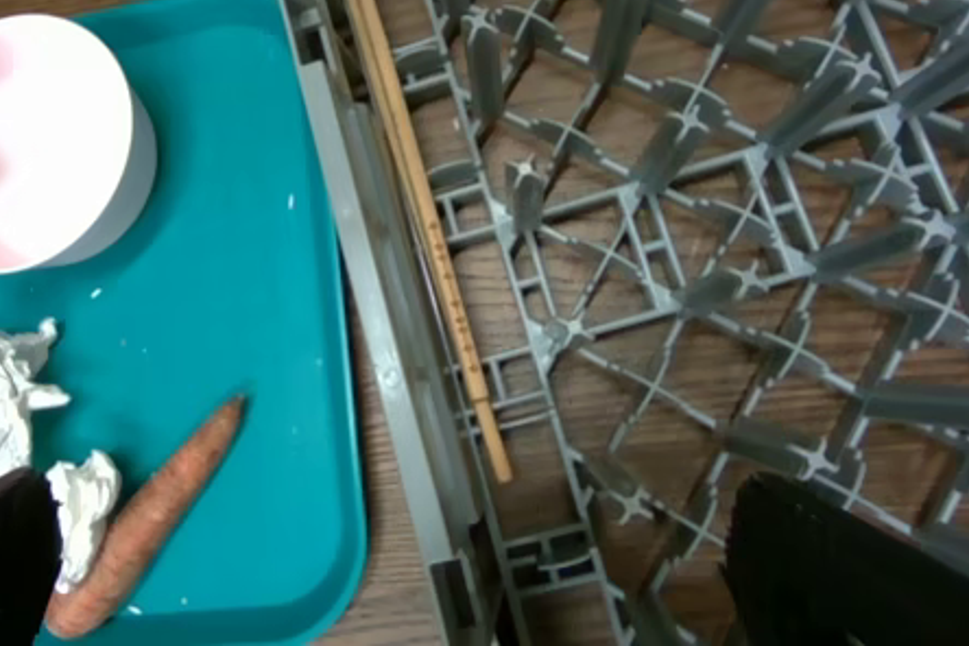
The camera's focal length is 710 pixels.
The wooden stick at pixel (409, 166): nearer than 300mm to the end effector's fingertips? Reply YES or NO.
YES
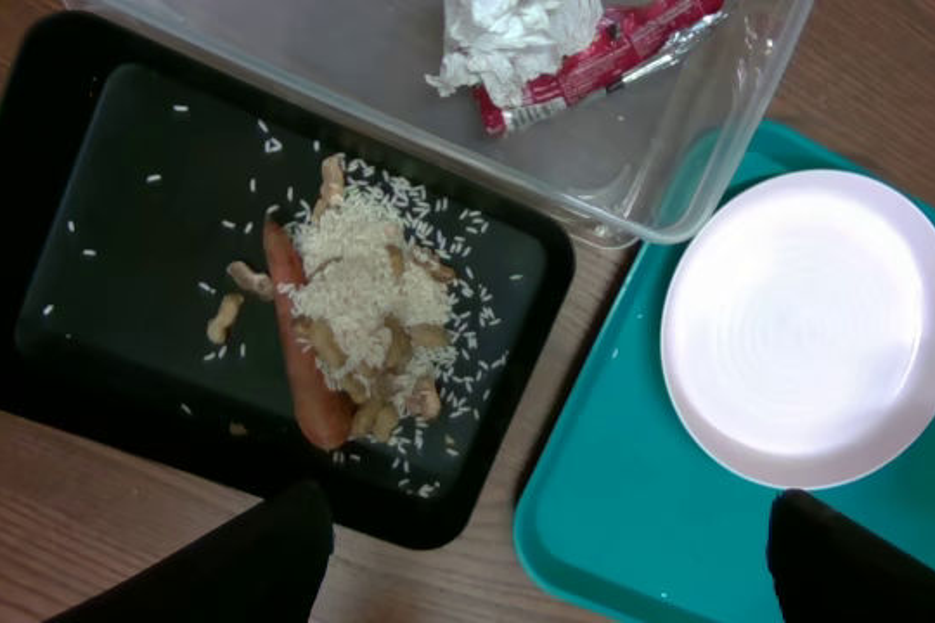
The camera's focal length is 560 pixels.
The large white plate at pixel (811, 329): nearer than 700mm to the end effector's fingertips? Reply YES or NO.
YES
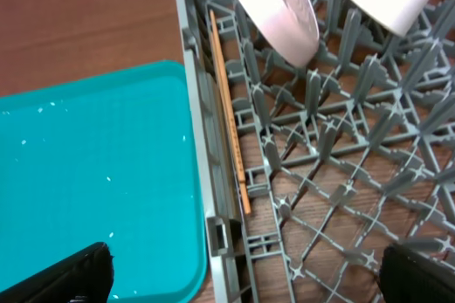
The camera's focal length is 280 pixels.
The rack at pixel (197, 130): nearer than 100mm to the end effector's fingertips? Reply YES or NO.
NO
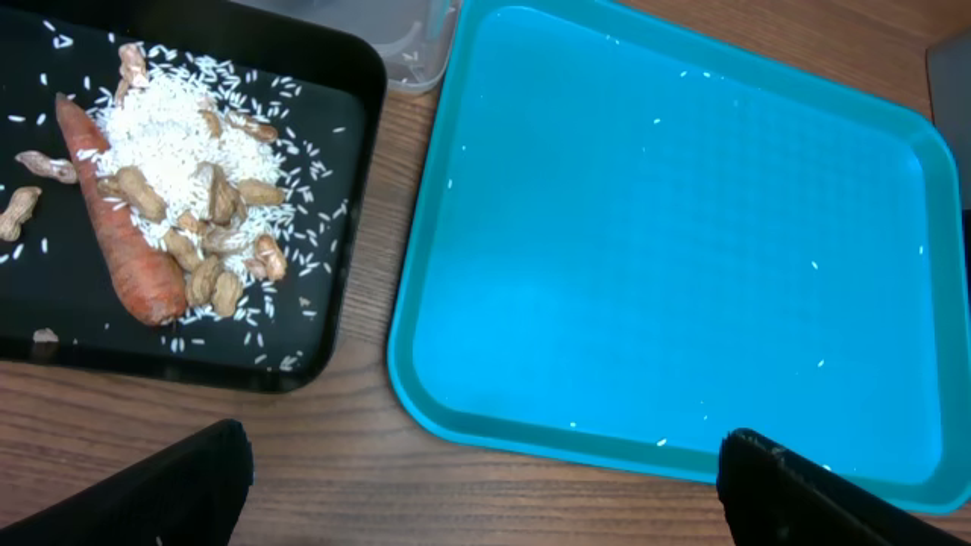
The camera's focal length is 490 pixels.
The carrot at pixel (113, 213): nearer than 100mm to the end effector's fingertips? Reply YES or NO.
NO
